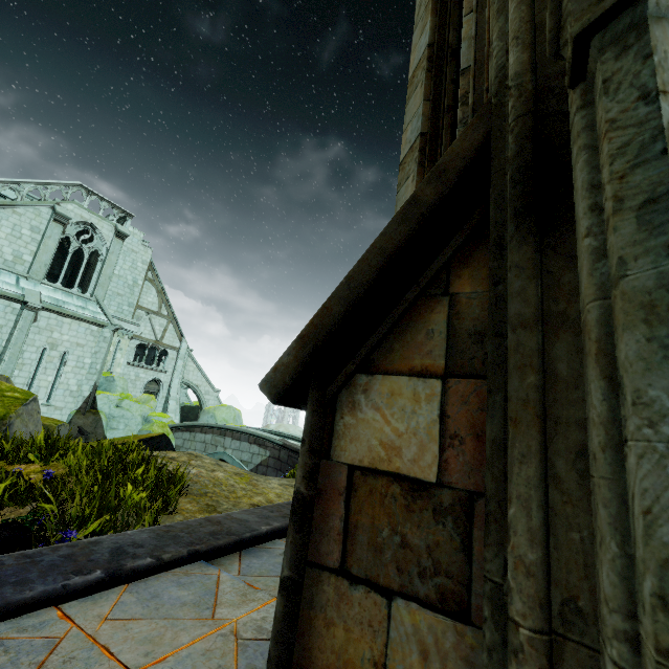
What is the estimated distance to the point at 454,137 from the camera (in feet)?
10.6

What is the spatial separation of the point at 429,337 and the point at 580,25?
2.57 feet

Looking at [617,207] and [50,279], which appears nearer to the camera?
[617,207]

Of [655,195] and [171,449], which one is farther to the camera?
[171,449]

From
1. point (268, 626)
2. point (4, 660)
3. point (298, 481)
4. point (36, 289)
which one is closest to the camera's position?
point (298, 481)

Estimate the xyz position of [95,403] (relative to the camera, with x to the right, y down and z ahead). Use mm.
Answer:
(-14450, 4204, 20293)

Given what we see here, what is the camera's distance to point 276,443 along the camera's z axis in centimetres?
1712

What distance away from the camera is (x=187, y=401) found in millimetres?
35787

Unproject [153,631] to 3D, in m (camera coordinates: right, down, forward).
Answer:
(-1.02, 1.68, 1.89)

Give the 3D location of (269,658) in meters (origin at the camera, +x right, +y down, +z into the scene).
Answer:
(-0.20, 0.98, 1.01)

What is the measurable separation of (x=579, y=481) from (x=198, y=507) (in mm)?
5112

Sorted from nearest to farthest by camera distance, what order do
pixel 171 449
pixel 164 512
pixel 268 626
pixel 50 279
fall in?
pixel 268 626 < pixel 164 512 < pixel 171 449 < pixel 50 279

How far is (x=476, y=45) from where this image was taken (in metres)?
1.48

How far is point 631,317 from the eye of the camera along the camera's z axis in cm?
49

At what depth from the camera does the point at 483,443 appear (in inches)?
37.3

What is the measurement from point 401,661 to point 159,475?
15.1 ft

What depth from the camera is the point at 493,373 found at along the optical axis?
2.89 feet

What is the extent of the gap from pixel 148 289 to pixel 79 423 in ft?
39.7

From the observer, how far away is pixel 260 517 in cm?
396

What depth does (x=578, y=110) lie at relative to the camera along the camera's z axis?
722 mm

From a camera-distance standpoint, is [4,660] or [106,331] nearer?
[4,660]

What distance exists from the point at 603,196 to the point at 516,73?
21.1 inches

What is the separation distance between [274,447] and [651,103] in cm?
1816
